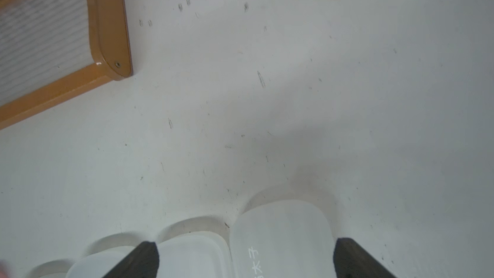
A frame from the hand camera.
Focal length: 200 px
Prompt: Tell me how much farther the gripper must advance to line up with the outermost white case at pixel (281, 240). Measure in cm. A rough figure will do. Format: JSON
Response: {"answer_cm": 4}

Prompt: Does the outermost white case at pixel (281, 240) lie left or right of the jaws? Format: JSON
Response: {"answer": "right"}

